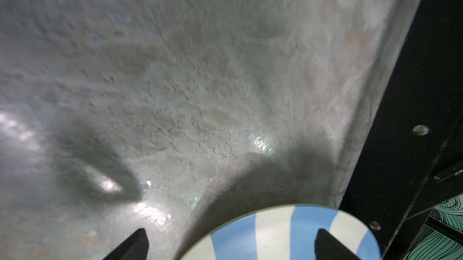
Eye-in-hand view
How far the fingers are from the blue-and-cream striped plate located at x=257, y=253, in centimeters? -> 7.0 cm.
